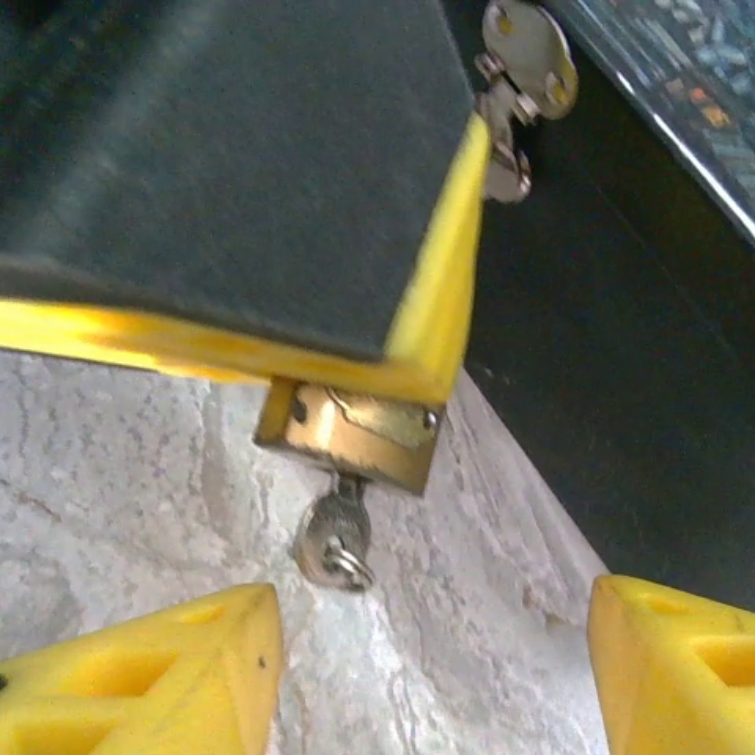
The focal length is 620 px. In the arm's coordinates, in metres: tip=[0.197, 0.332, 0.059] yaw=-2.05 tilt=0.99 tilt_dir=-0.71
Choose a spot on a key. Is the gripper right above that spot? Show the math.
Key: at (335, 527)
Where the gripper would land: (373, 641)
Offset right in the image ~ -0.016 m
Offset up in the image ~ 0.012 m
Image right, in the arm's axes = (cos(yaw), sin(yaw)) = (cos(-2.05), sin(-2.05)) = (-0.461, -0.887)
Image up, in the arm's axes = (-sin(yaw), cos(yaw)) = (0.887, -0.461)
Move = offset right * image right + offset up * image up = -0.016 * (-0.461, -0.887) + 0.012 * (0.887, -0.461) = (0.018, 0.009) m
New position = tip + move = (0.197, 0.332) + (0.018, 0.009) = (0.215, 0.341) m
Length of the move = sqrt(0.018**2 + 0.009**2) = 0.02012 m
Lined up (within 0.02 m)? 0.02012 >= 0.02, so no
